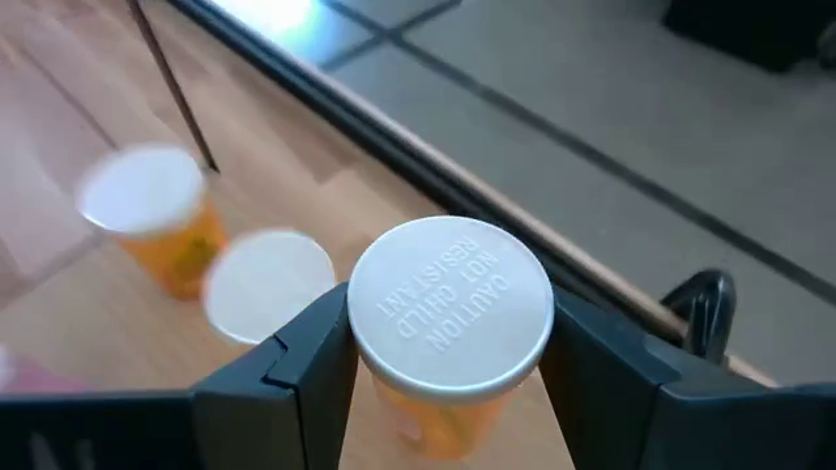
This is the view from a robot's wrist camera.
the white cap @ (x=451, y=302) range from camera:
9.2 cm
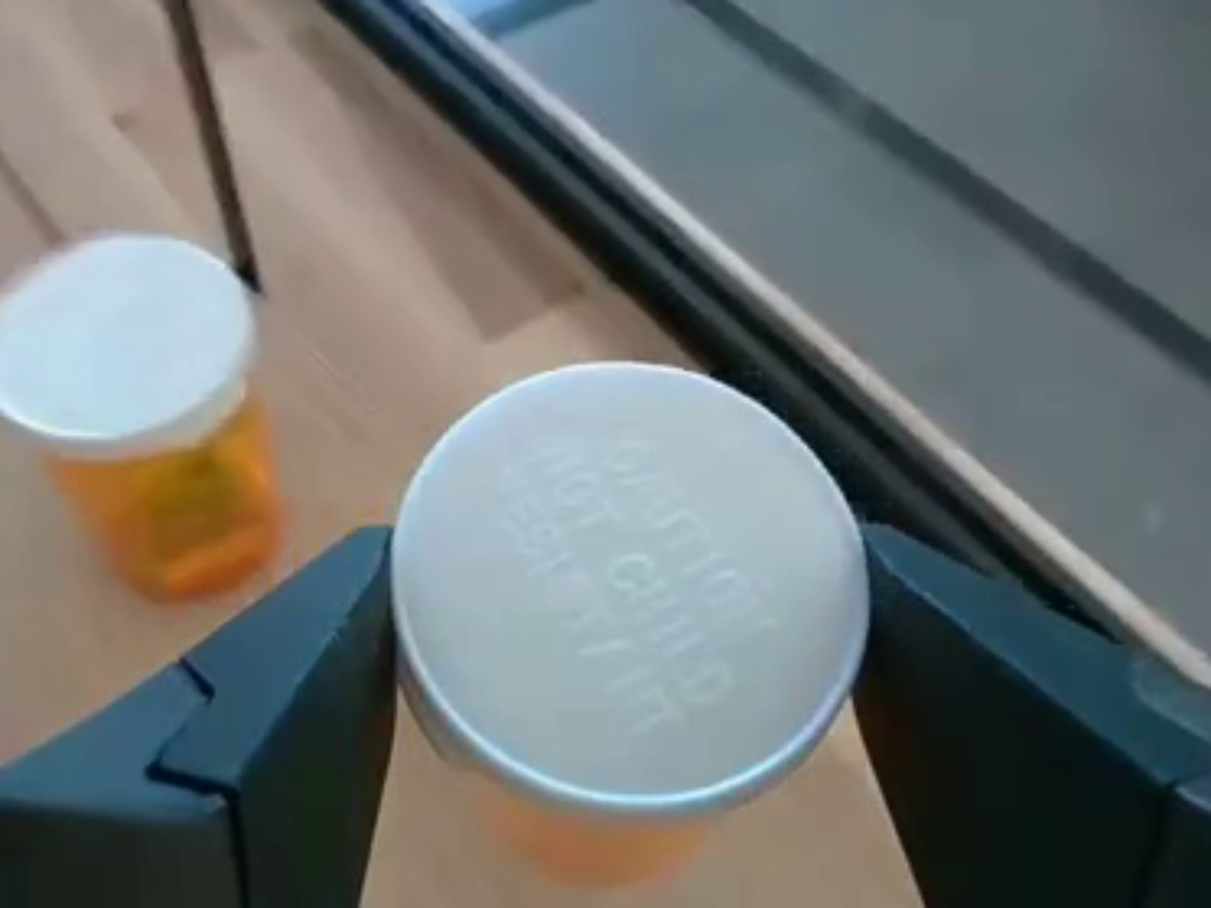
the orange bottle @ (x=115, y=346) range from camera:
18.2 cm
